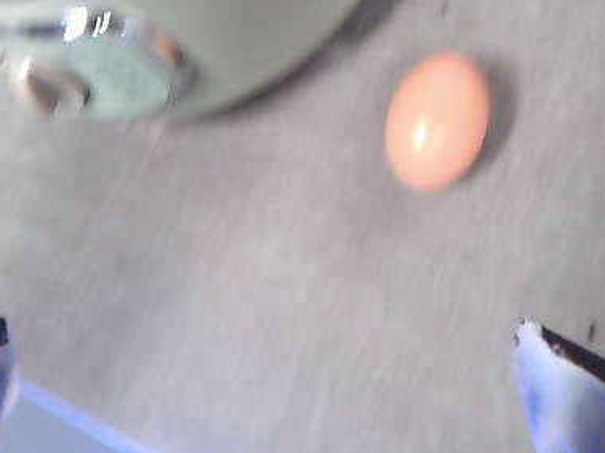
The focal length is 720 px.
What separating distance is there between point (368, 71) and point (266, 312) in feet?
0.43

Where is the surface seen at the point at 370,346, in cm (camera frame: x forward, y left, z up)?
(32.9, -3.0, -5.4)

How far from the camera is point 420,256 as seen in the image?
0.33 m

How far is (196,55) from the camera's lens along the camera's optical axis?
1.018 ft

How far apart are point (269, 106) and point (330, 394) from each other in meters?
0.15

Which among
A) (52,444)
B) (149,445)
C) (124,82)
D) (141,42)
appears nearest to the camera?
(52,444)

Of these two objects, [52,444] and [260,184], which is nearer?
[52,444]

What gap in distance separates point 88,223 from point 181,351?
3.74 inches

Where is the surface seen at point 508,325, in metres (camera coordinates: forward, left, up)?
(0.313, -0.087, -0.042)

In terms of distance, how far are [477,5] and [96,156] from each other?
221mm

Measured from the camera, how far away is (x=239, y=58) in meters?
0.32

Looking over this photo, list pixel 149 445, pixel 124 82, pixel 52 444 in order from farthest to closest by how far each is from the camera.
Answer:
pixel 149 445
pixel 124 82
pixel 52 444

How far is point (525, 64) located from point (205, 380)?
0.699 feet

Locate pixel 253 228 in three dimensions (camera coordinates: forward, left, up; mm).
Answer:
(364, 25, -1)

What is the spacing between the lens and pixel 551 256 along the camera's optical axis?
1.031 feet

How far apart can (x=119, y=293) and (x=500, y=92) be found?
217 mm

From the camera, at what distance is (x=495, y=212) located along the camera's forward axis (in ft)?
1.07

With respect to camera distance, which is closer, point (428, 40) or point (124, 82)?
point (124, 82)

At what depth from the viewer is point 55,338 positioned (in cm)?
38.4

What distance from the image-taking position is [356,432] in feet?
1.05

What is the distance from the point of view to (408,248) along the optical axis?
0.34 metres

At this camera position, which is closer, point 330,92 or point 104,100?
point 104,100

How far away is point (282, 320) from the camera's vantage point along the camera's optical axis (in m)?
0.35
